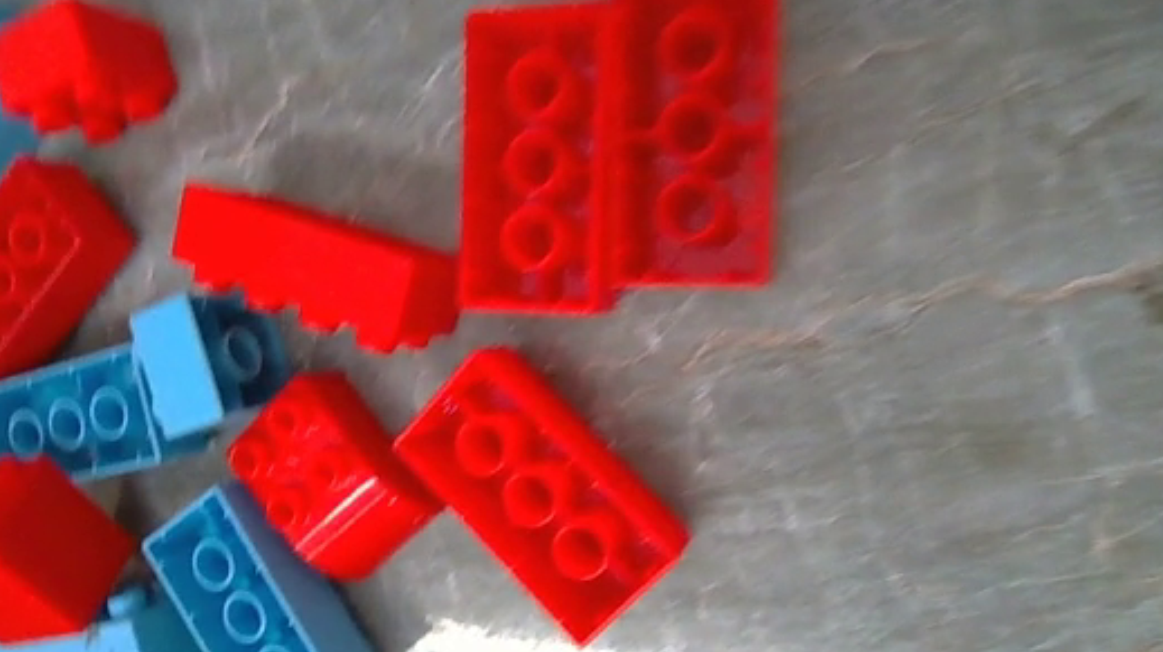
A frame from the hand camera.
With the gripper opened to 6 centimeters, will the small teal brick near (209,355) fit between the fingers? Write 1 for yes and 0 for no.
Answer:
1
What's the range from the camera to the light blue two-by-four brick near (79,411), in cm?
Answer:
About 23.8 centimeters
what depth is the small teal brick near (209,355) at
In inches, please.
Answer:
About 8.3 inches
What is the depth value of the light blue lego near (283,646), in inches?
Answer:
About 8.9 inches
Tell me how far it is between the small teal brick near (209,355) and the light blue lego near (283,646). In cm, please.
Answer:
About 7.7 centimeters
